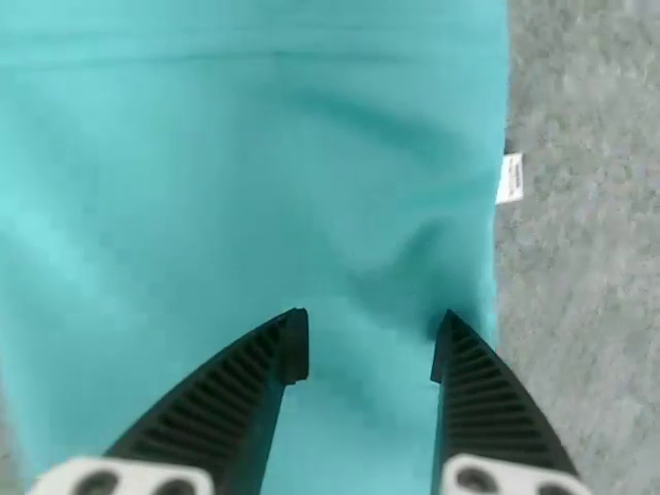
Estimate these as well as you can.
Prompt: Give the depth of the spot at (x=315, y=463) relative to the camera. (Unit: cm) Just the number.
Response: 14.5

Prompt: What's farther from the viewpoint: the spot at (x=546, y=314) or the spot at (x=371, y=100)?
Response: spot at (x=546, y=314)

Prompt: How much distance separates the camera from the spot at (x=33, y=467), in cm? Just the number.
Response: 15.0

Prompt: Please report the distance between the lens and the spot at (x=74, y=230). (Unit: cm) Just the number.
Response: 13.6

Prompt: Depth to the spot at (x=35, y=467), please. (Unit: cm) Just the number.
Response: 15.0

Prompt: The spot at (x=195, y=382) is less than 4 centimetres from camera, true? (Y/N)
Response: N

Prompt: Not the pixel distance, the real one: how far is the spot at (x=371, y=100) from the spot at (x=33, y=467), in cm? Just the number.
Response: 15.8

